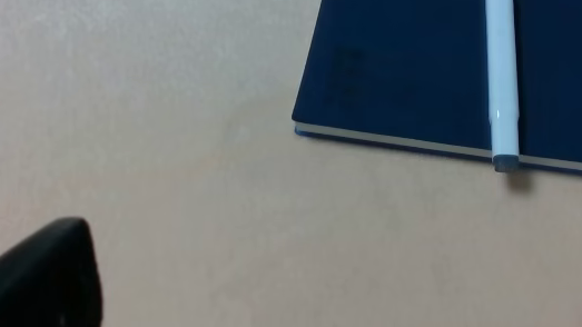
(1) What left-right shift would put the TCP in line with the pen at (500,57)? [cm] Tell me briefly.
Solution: Around 8.1 centimeters right.
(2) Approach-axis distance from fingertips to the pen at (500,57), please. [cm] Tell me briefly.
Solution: 25.0 centimeters.
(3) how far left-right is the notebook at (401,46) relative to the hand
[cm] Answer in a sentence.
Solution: It's 2.8 centimeters right.
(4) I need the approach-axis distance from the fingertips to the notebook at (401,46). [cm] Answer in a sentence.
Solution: I'd say 27.2 centimeters.
